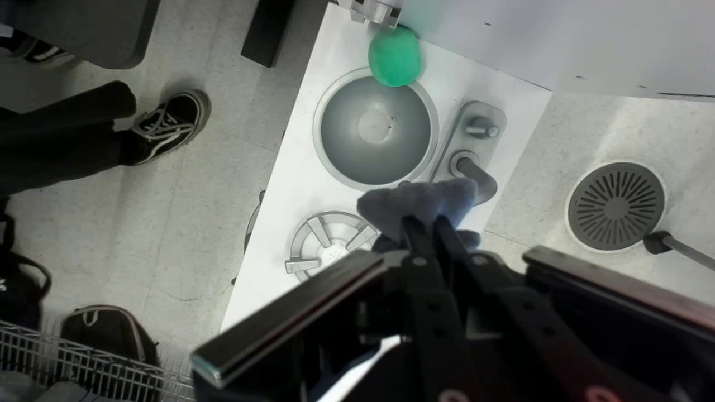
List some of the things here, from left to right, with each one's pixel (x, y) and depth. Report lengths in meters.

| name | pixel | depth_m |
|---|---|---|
| metal wire rack | [48, 359] | 1.069 |
| black backpack | [113, 330] | 1.097 |
| black sneaker | [177, 120] | 0.898 |
| gray stove burner | [324, 238] | 0.563 |
| gray sink | [368, 134] | 0.569 |
| green bowl | [394, 56] | 0.452 |
| gray faucet | [463, 163] | 0.510 |
| round gray drain grate | [616, 205] | 1.005 |

